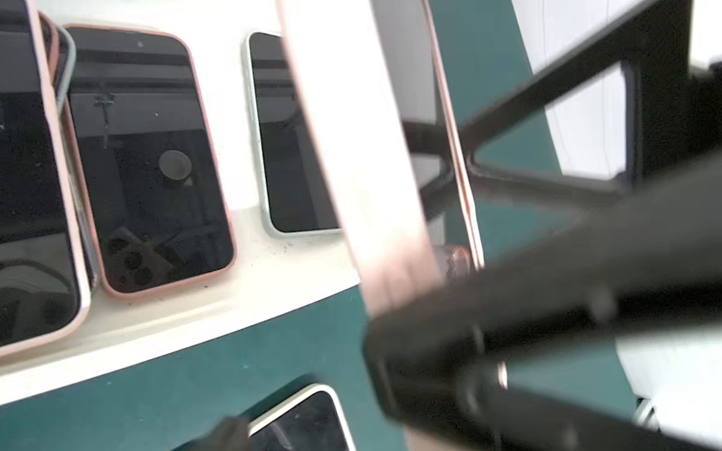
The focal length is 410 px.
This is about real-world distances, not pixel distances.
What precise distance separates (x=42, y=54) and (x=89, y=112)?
0.153 ft

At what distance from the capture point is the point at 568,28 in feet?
1.852

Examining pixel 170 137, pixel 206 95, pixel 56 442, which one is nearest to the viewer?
pixel 56 442

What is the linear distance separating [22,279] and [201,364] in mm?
109

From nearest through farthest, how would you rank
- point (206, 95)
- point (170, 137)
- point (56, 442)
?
point (56, 442) → point (170, 137) → point (206, 95)

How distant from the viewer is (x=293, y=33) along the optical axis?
2.72 inches

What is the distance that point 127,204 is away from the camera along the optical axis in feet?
0.776

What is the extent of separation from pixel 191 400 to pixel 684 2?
0.278m

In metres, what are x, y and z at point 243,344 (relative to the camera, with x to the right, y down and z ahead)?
(-0.074, 0.071, 0.271)

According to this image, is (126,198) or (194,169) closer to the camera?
(126,198)

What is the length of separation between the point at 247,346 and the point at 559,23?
1.927 feet

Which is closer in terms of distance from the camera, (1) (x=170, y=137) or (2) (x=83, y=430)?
(2) (x=83, y=430)

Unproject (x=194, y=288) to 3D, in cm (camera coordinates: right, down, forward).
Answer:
(-9.8, 3.4, 25.2)

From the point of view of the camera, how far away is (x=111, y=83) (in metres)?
0.244

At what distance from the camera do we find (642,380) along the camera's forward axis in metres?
0.569

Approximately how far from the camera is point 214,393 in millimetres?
256

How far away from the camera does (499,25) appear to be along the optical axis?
55.7 centimetres

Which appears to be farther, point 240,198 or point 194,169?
point 240,198

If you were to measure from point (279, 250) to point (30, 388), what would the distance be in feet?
0.517

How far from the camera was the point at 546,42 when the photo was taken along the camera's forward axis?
0.589 meters

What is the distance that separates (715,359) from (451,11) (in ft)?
1.795

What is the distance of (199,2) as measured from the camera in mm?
294

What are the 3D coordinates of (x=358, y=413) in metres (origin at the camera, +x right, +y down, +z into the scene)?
(-0.001, 0.129, 0.307)
